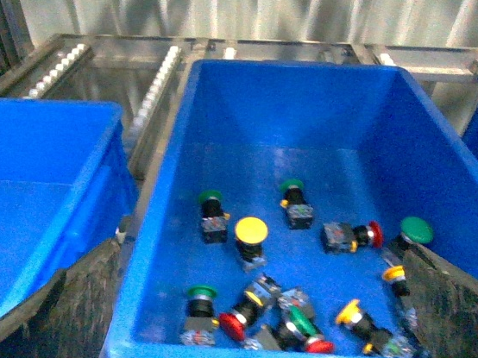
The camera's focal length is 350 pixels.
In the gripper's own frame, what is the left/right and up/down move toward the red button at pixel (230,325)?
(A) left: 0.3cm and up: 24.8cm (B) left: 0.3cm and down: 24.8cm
B
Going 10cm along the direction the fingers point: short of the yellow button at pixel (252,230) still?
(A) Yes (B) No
A
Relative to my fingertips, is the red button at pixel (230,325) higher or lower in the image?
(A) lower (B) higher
A
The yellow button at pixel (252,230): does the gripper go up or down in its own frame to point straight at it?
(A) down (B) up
A
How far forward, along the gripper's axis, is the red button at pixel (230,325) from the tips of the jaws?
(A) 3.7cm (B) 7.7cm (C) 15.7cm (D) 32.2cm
C
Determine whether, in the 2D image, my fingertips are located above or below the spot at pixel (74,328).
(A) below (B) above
B
